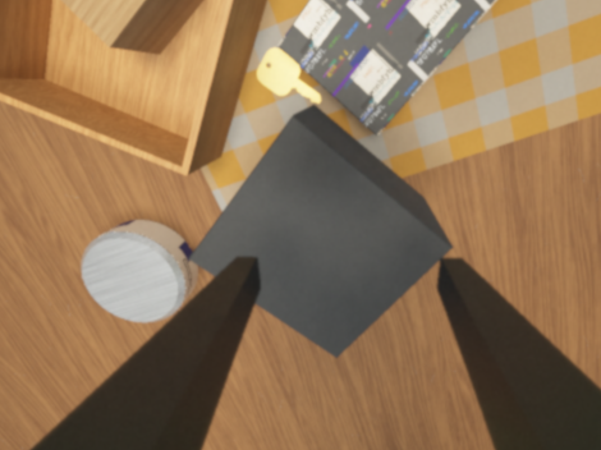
With 0.06m more along my pointing direction, would I still be short of the can?
Yes.
For alignment with the can, is a rightward move of the end effector required?
No.
Horizontal alignment with the box at <397, 10> requires moving which way, left or right? Use a full sentence.
For alignment with the box at <397, 10>, the direction of travel is right.
Does the end effector need a leftward or rightward shift to align with the key? Tell me briefly.
Measured against the claw, the key lies left.
How far away along the pointing direction is the box at <397, 10> from the gripper fingertips? Use a full sentence.
Moving straight along its axis, the tool tip reaches the level of the box at <397, 10> after 0.146m.
